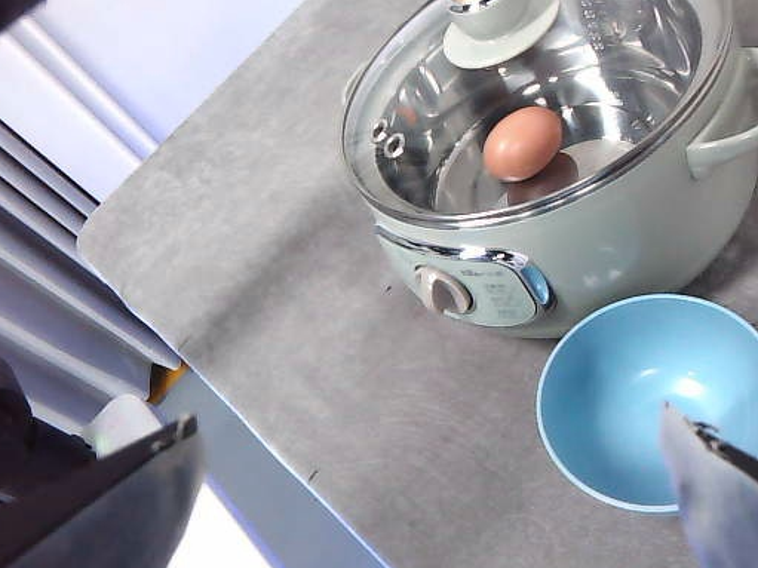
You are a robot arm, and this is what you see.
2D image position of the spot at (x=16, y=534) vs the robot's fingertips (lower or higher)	Lower.
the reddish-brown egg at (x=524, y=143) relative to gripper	Right by 5.7 centimetres, up by 1.2 centimetres and forward by 33.5 centimetres.
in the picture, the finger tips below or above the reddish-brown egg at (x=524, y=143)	Below.
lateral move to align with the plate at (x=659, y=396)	Right by 12.7 centimetres.
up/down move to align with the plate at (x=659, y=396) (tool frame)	Down by 11.6 centimetres.
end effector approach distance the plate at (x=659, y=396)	22.3 centimetres.
